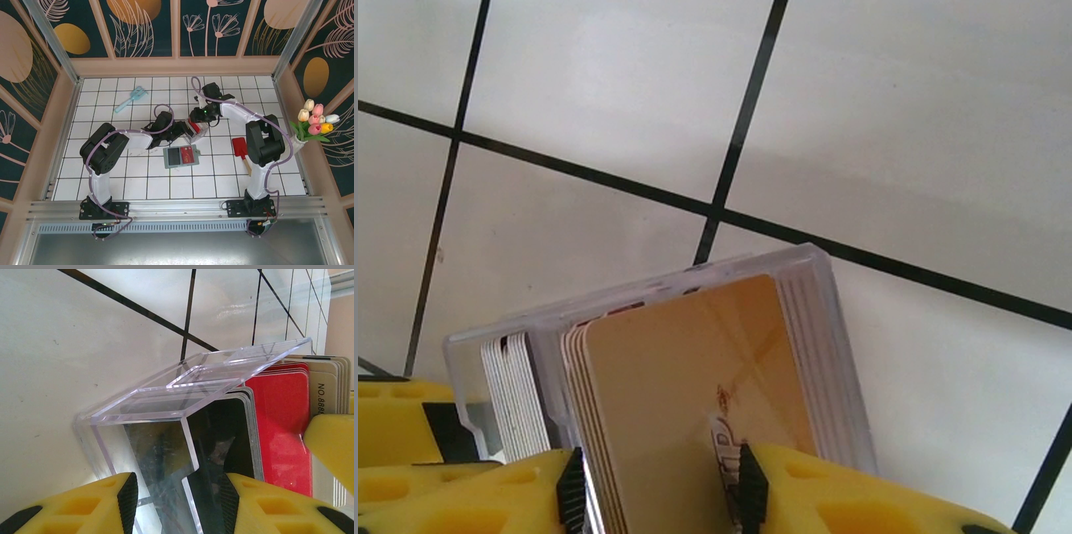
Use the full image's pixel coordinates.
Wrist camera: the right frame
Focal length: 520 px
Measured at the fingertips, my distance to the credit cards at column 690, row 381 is 1.7 centimetres.
